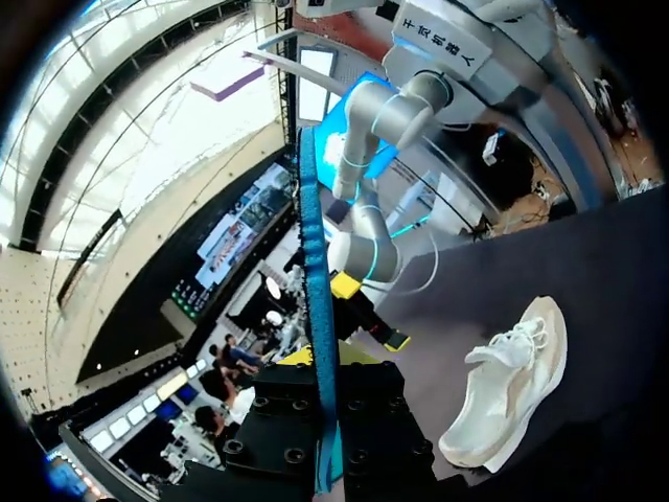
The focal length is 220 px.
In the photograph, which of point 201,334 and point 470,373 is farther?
point 201,334

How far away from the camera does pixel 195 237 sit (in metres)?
6.073

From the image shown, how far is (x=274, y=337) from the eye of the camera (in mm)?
3734

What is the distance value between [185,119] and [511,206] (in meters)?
6.000

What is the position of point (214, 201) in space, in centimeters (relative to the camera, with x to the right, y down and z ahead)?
(-350.9, -163.9, 580.9)

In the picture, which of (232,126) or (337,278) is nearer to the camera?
(337,278)

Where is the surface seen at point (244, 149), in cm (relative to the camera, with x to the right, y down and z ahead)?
(-249.1, -302.6, 537.4)

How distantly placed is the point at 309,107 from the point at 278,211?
12.863ft

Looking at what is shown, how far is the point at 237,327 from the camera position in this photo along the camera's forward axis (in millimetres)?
6450

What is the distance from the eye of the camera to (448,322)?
51.1 centimetres

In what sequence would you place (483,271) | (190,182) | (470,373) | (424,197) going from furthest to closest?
(190,182) → (424,197) → (483,271) → (470,373)

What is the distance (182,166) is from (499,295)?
20.767 ft

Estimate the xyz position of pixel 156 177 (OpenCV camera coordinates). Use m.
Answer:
(-4.391, -1.969, 3.956)

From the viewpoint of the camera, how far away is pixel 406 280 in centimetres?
98.7

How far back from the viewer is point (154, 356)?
17.428 feet

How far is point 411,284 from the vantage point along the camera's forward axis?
89.9 cm

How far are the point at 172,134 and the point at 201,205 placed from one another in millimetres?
2318

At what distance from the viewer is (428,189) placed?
8.901 ft

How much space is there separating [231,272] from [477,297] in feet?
22.834

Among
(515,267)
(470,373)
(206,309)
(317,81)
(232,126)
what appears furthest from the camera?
(206,309)

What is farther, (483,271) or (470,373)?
(483,271)

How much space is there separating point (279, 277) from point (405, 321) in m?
6.524

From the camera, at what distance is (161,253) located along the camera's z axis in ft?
17.270
